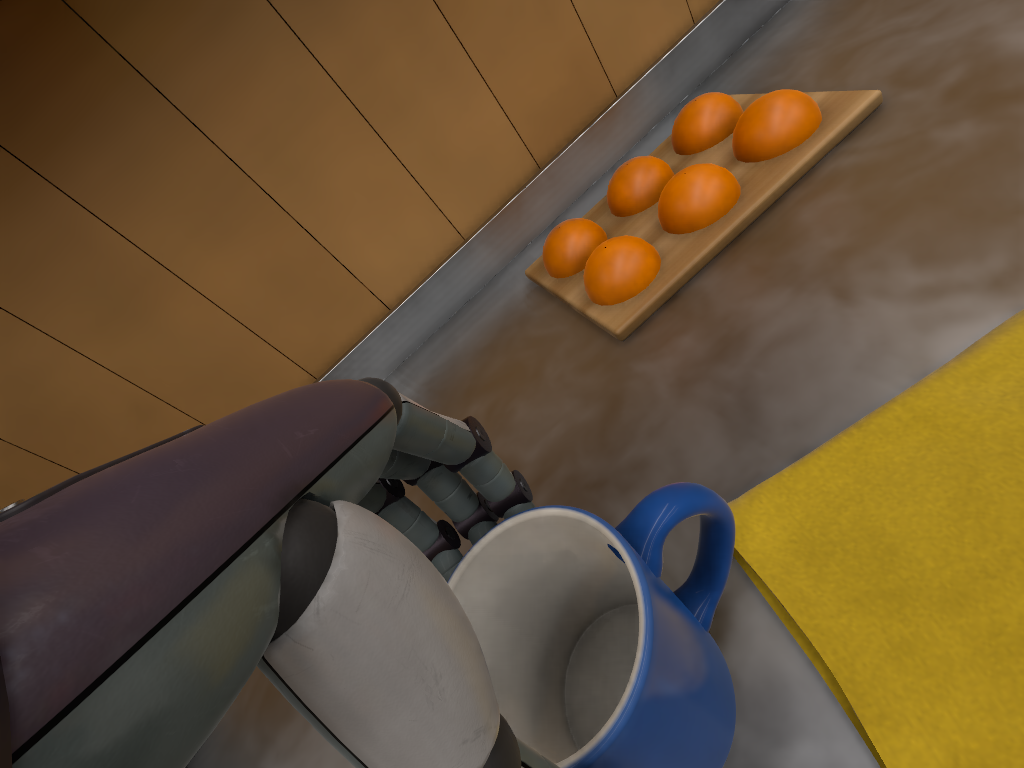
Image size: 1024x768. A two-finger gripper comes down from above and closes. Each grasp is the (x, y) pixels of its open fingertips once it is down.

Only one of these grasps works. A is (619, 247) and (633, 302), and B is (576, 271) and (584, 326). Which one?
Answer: A

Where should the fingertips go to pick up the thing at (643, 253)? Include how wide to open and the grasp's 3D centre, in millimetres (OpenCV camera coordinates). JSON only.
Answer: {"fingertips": [[578, 291], [662, 243]], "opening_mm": 86, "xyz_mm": [99, -107, 457]}

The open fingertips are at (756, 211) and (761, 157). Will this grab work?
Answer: No

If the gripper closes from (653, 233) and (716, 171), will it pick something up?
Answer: Yes

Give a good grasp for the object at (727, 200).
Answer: [[651, 222], [747, 186]]

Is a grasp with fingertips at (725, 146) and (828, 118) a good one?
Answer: Yes

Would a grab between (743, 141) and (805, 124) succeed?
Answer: No

